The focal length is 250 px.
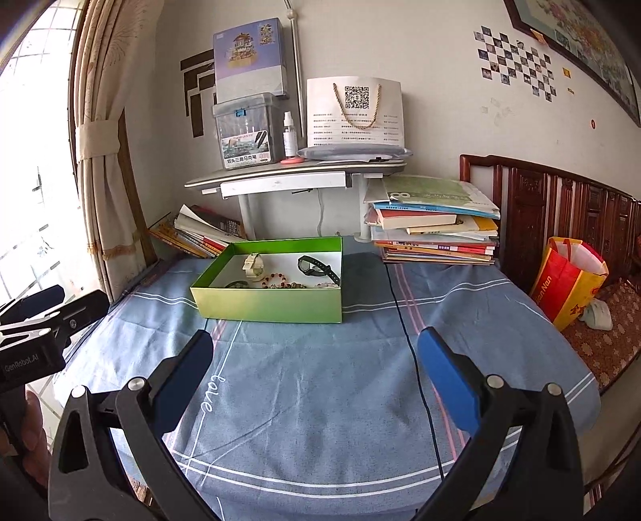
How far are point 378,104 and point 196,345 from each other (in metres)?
0.603

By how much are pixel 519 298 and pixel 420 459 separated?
0.393 metres

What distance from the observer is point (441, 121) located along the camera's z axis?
0.592 metres

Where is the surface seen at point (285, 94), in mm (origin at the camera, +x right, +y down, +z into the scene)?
(-83, -436, 538)

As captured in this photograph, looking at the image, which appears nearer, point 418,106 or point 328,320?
point 328,320

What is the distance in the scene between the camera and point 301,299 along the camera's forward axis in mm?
393

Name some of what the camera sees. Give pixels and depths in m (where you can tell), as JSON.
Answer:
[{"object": "black cable", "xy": [412, 349]}, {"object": "box", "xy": [273, 305], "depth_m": 0.406}]

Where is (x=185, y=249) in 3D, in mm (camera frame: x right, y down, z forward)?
(-404, -33, 681)

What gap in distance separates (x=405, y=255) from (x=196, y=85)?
2.673 feet

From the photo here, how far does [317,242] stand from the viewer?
1.858ft

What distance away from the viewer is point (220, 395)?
0.292 meters

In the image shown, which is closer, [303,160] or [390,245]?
[303,160]

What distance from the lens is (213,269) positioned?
0.497 meters

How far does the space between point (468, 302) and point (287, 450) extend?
1.308ft

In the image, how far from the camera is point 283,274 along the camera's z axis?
56.7cm

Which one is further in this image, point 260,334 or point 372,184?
point 372,184

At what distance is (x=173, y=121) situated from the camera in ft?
2.073

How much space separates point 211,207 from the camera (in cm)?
77.2
